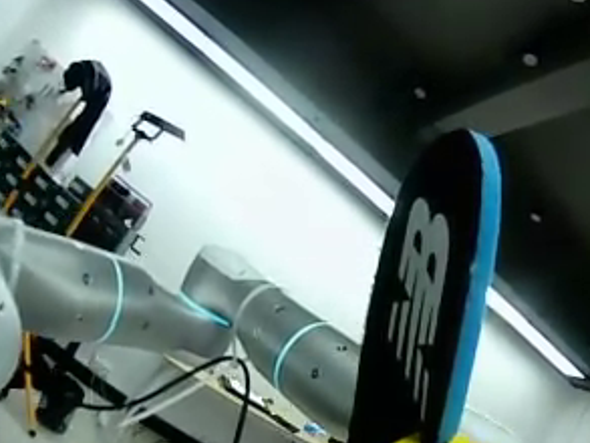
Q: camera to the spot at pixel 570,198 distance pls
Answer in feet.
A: about 9.1 ft
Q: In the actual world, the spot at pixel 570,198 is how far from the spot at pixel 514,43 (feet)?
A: about 4.6 ft
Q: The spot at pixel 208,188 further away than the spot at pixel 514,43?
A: yes
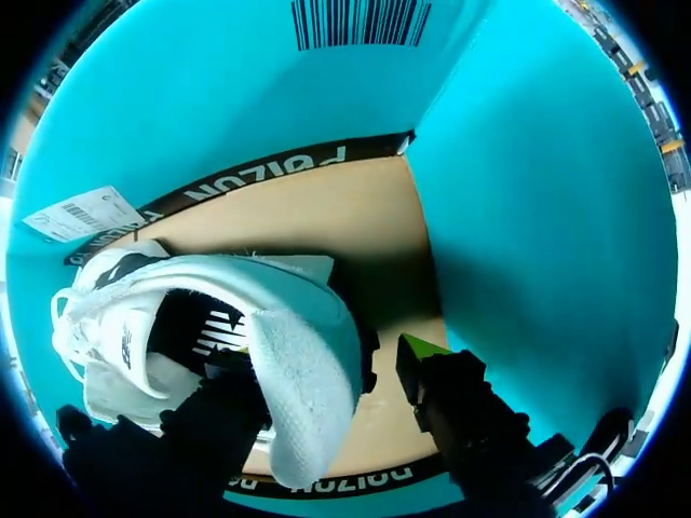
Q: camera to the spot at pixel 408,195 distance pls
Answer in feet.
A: about 0.5 ft
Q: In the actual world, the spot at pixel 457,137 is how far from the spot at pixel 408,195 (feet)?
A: about 0.2 ft
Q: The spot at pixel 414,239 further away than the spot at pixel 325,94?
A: yes
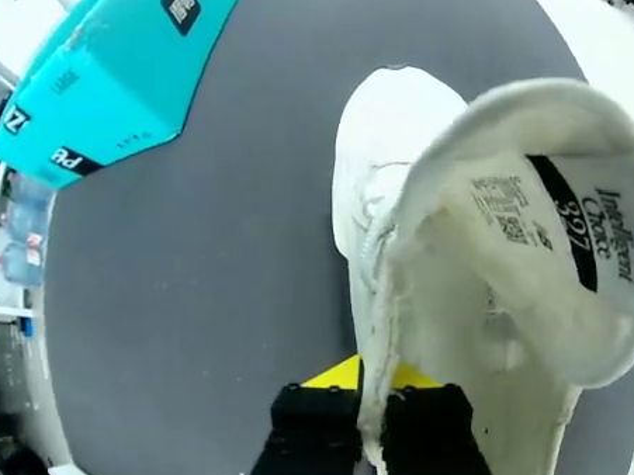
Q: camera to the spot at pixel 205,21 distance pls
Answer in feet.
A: about 0.8 ft
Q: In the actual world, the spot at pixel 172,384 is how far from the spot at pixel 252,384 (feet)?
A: about 0.3 ft
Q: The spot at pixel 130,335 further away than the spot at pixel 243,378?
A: yes
